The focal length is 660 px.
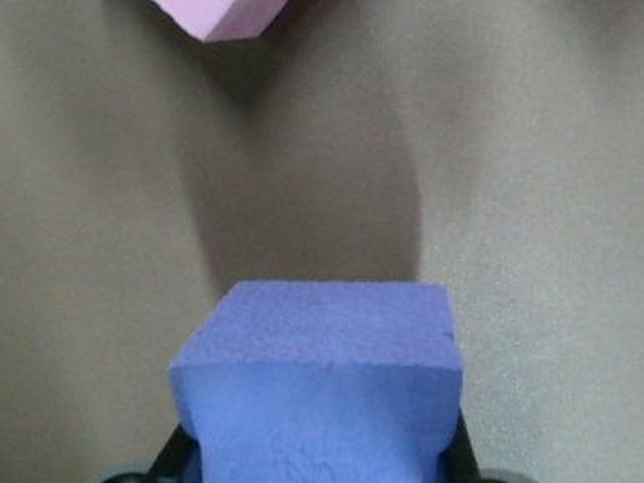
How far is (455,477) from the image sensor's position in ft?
0.41

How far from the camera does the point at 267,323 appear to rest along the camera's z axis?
150 millimetres

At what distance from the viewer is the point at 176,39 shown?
0.20 metres

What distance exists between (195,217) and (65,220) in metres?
0.04

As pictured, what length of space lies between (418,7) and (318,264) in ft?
0.28

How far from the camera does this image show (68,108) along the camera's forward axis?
0.21m

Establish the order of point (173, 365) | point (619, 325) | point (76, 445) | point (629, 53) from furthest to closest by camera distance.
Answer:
point (76, 445) > point (619, 325) > point (629, 53) > point (173, 365)

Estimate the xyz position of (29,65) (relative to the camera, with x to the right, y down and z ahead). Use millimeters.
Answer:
(-90, -55, 205)

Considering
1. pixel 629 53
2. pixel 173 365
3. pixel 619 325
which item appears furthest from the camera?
pixel 619 325

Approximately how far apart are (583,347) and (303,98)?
123mm

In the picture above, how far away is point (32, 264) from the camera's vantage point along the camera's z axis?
0.745 ft

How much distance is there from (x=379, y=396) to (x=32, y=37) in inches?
6.07

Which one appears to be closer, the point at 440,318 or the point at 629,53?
the point at 440,318

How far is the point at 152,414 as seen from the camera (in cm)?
24.1

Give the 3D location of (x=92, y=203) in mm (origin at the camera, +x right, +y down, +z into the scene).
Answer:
(-74, -13, 218)

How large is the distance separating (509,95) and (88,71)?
0.13 metres

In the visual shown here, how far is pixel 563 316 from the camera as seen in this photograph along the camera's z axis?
0.21 metres

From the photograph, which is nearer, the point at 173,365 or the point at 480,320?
the point at 173,365

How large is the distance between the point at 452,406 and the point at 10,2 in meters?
0.17

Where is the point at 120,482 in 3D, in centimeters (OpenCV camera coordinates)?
(-3.6, 4.3, 12.2)

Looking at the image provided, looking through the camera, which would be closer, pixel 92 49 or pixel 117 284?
pixel 92 49

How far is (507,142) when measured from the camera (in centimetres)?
19.6

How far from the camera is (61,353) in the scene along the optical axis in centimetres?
23.7
